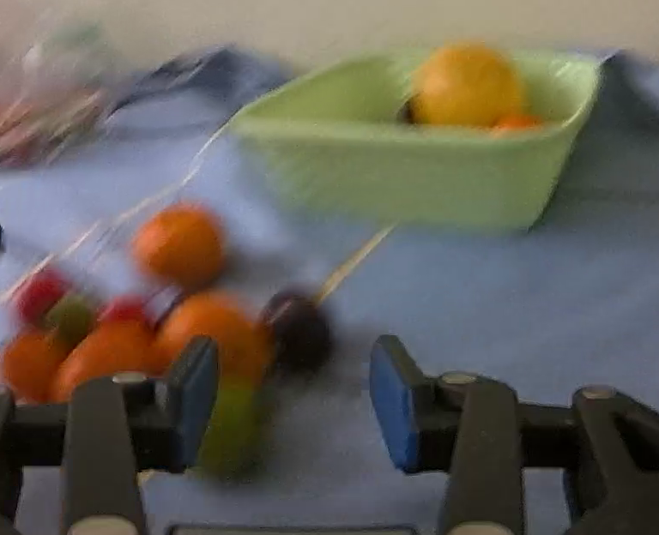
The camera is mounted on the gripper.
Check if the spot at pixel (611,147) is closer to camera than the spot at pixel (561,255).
No

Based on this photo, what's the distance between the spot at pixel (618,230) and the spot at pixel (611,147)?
3.9 in

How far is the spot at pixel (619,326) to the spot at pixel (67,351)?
8.0 in

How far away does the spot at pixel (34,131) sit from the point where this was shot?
18.5 in

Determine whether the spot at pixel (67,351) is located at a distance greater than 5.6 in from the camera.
Yes

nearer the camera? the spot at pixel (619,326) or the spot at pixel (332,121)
The spot at pixel (619,326)

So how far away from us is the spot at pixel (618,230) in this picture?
10.6 in

